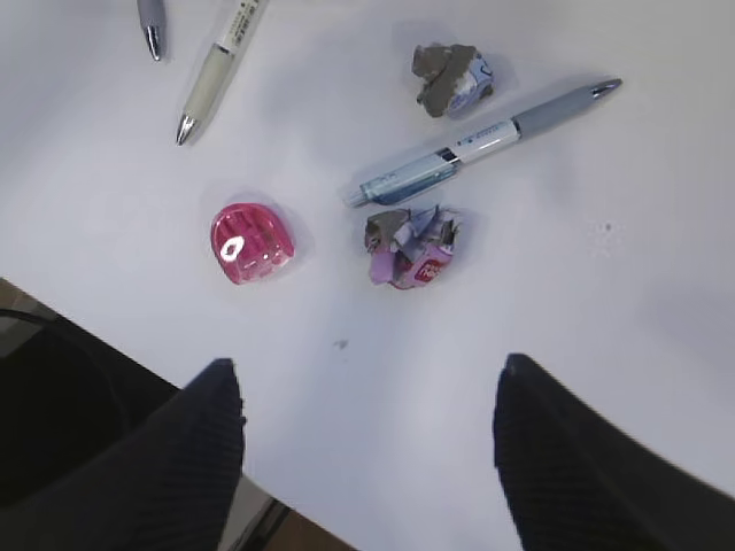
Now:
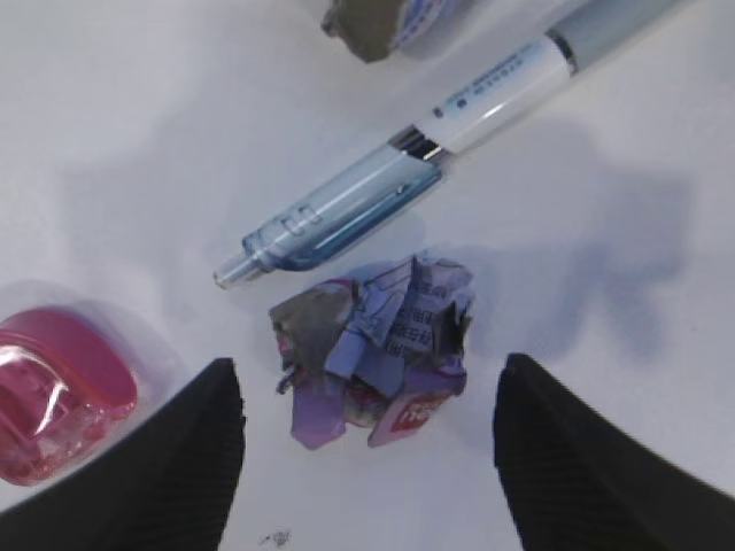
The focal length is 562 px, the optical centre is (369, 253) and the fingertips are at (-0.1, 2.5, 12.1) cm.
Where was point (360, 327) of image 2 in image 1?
[410, 225]
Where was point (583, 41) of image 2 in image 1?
[525, 125]
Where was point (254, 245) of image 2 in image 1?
[365, 188]
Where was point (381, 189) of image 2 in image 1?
[428, 172]
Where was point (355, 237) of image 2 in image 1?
[413, 192]
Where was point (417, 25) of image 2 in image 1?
[456, 106]
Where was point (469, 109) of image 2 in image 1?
[473, 144]
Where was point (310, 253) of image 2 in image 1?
[390, 197]
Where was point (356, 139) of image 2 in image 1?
[420, 150]
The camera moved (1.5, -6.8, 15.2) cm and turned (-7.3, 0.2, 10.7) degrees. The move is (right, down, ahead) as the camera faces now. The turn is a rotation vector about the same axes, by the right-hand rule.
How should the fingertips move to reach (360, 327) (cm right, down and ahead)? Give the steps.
Same point in image 1: (410, 225)
Lens distortion: small
Without the rotation = (410, 225) rotated by (7.3, -0.2, -10.7) degrees = (396, 146)
Disparity in y = 146 - 327 = -181 px
Pixels from centre = 146 - 253 = -107 px
Depth = (focal length * move down - pixels from centre * move ahead) / disparity = (562 * (-6.8) - (-107) * 15.2) / (-181) = (-3821.6 - (-1626.4)) / (-181) = -2195.2 / (-181) = 12.1 cm
Right of the camera = (x - centre x) * depth / focal length = (360 - 369) * 12.1 / 562 = -0.2 cm
Down from the camera = (y - centre y) * depth / focal length = (327 - 253) * 12.1 / 562 = 1.6 cm
From the fingertips = (right, down, depth) - fingertips = (-0.2, 1.6, 12.1) - (-0.1, 2.5, 12.1) = (-0.1, -0.9, 0.0) cm
Between the fingers? yes
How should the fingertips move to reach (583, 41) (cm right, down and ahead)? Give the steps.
Same point in image 1: (525, 125)
Lens distortion: small
Without the rotation = (525, 125) rotated by (7.3, -0.2, -10.7) degrees = (495, 19)
Disparity in x = 495 - 583 = -88 px
Pixels from centre = 495 - 369 = 126 px
Depth = (focal length * move right - pixels from centre * move ahead) / disparity = (562 * 1.5 - 126 * 15.2) / (-88) = (843 - 1915.2) / (-88) = -1072.2 / (-88) = 12.2 cm
Right of the camera = (x - centre x) * depth / focal length = (583 - 369) * 12.2 / 562 = 4.6 cm
Down from the camera = (y - centre y) * depth / focal length = (41 - 253) * 12.2 / 562 = -4.6 cm
From the fingertips = (right, down, depth) - fingertips = (4.6, -4.6, 12.2) - (-0.1, 2.5, 12.1) = (4.7, -7.1, 0.1) cm
Between the fingers? no
